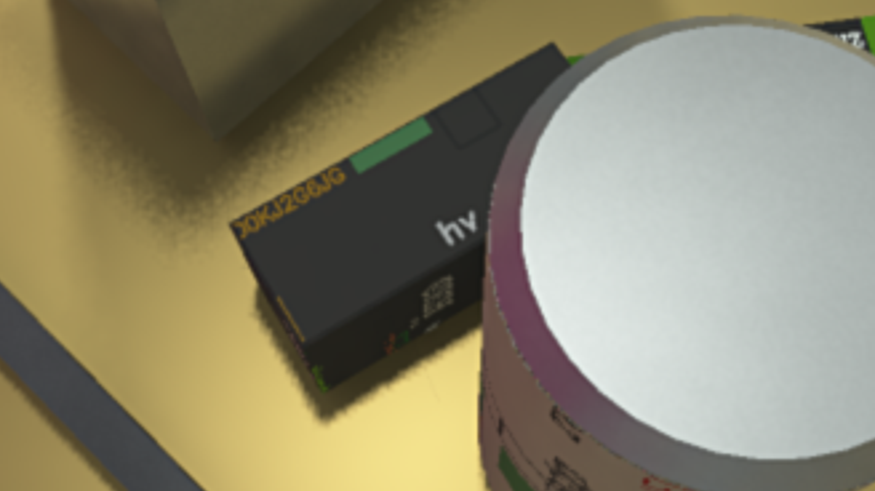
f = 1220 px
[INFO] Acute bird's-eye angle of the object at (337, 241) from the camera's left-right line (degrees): 32°
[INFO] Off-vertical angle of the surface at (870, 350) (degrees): 90°
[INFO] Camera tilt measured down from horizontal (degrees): 70°
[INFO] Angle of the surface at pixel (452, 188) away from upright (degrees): 90°
